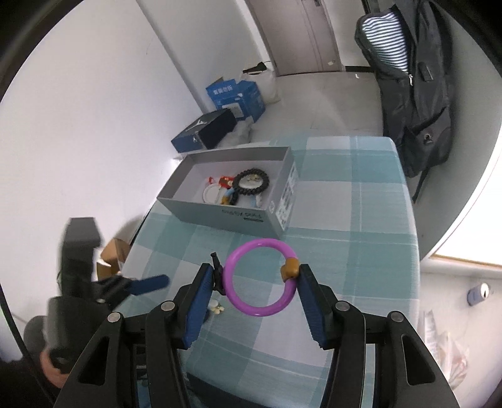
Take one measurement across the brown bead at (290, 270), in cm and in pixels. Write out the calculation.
Real size ≈ 1.3 cm
Edges: (290, 257), (290, 278)
Size in the image = 278 - 257 = 21 px
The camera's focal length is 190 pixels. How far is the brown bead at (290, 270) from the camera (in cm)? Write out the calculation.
Depth = focal length × real size / size in the image = 190 × 1.3 / 21 = 11.8 cm
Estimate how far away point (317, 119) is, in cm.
110.7
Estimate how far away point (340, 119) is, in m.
1.038
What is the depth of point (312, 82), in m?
1.555
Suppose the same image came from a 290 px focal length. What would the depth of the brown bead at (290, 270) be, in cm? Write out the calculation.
Depth = focal length × real size / size in the image = 290 × 1.3 / 21 = 18.0 cm
